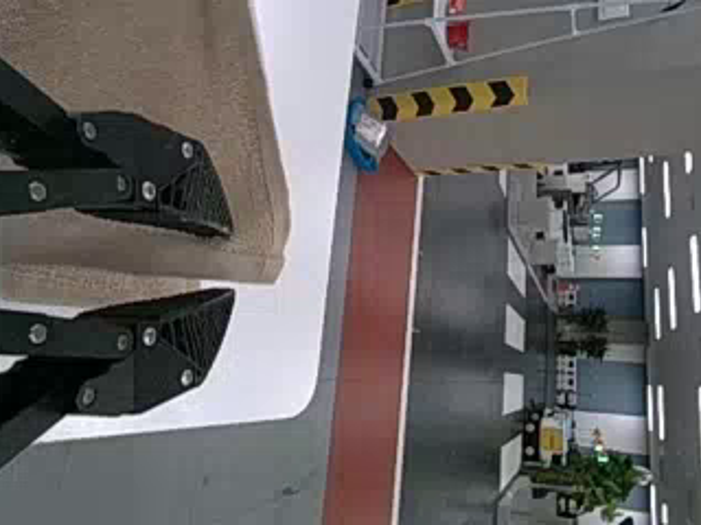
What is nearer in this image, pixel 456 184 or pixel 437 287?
pixel 437 287

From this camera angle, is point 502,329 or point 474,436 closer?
point 474,436

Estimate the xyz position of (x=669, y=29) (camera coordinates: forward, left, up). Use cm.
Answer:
(180.2, -129.6, 95.1)

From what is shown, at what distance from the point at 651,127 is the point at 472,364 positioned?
2.921 meters

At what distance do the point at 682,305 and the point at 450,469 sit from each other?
678.0 cm

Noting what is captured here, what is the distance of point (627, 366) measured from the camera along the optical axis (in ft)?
41.982

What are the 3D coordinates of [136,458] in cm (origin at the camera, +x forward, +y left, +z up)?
(123.6, 52.9, -49.0)

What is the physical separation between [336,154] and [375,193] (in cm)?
203.9

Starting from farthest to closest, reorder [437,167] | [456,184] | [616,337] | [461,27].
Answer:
[616,337] > [456,184] > [437,167] > [461,27]

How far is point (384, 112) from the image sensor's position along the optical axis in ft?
7.885

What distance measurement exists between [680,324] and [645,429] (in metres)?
5.555

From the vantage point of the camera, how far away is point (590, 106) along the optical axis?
2.079m

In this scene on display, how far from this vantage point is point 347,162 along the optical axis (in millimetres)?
2234

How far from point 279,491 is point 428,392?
177.2cm

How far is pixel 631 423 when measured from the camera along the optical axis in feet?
40.907

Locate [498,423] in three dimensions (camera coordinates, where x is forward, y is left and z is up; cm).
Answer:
(580.9, -185.7, -202.1)

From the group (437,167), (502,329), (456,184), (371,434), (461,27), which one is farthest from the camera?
(502,329)

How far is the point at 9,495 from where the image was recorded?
986 mm

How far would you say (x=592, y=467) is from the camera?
24.523 ft

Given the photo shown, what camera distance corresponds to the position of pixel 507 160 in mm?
2683

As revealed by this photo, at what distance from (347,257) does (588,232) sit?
10926mm

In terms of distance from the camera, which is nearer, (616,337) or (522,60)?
(522,60)

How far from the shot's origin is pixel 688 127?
2.120 metres
